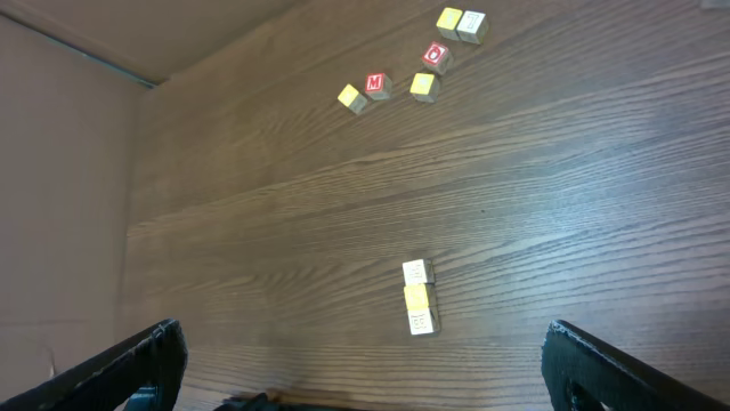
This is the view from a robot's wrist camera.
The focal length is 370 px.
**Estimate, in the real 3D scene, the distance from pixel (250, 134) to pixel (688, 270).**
70.4 centimetres.

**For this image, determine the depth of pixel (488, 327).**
44.9 centimetres.

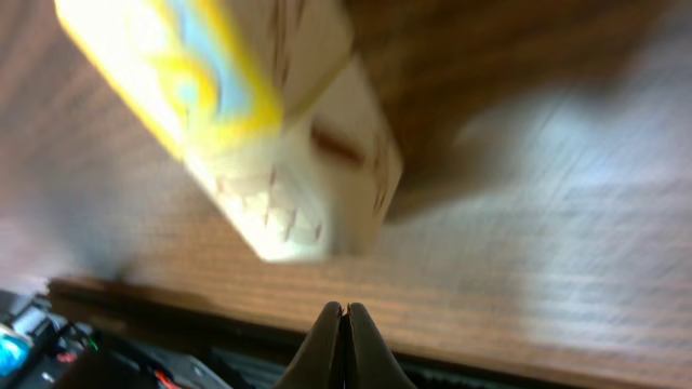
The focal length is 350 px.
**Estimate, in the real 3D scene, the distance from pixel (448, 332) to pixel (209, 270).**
11.7 centimetres.

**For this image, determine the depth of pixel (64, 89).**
11.9 centimetres.

